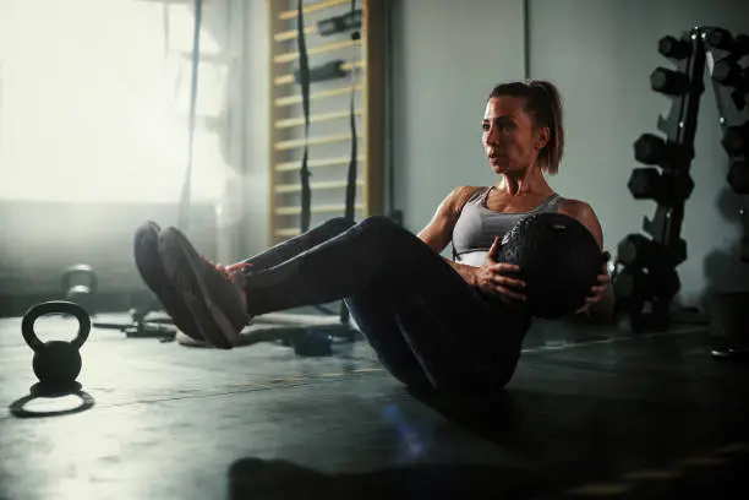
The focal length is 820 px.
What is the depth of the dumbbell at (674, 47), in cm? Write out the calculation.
Opposite edges: (657, 45), (692, 45)
Physical size ≈ 15.6 cm
Apparent size = 692 − 657 = 35 px
Distance from the camera = focal length × physical size ÷ apparent size = 820 × 15.6 ÷ 35 = 365.5 cm
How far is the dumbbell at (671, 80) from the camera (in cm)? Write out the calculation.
Opposite edges: (650, 81), (687, 81)
Physical size ≈ 16.9 cm
Apparent size = 687 − 650 = 37 px
Distance from the camera = focal length × physical size ÷ apparent size = 820 × 16.9 ÷ 37 = 374.5 cm
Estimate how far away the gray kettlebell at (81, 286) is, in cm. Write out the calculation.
Opposite edges: (90, 265), (90, 315)
Physical size ≈ 30.9 cm
Apparent size = 315 − 265 = 50 px
Distance from the camera = focal length × physical size ÷ apparent size = 820 × 30.9 ÷ 50 = 506.8 cm
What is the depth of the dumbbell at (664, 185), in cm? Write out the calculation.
Opposite edges: (628, 180), (691, 192)
Physical size ≈ 29.7 cm
Apparent size = √((691 − 628)² + (192 − 180)²) = 64 px
Distance from the camera = focal length × physical size ÷ apparent size = 820 × 29.7 ÷ 64 = 380.5 cm
